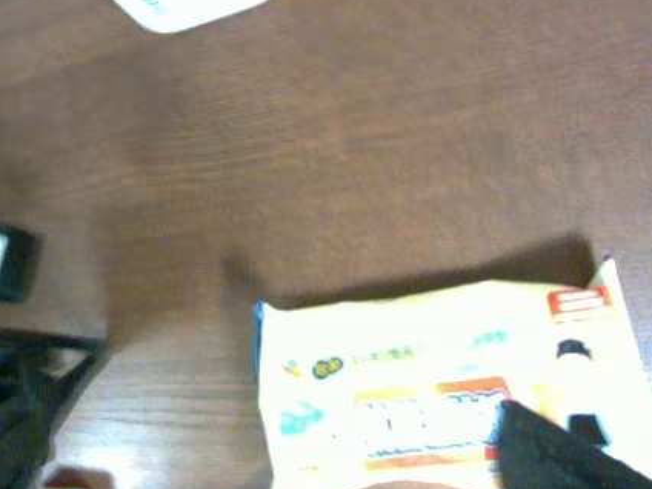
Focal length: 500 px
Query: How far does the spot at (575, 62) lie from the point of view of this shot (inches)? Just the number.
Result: 11.2
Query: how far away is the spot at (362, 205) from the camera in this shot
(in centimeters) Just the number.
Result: 31.1
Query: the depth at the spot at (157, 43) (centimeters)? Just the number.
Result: 33.0
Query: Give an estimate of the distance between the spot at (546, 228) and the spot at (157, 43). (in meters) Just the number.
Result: 0.272
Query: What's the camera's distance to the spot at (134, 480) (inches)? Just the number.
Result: 13.9
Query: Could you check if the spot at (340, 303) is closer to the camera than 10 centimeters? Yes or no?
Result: No.
